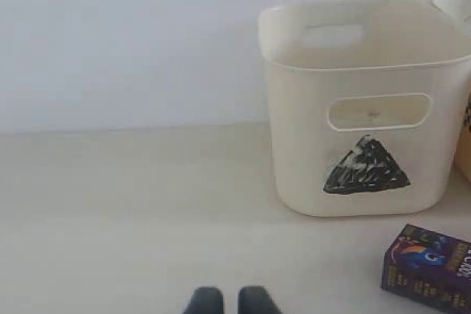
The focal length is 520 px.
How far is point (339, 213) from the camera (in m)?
0.48
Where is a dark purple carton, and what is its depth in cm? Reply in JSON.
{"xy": [470, 280], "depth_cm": 35.7}
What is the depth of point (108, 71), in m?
0.68
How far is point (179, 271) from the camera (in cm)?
44.1
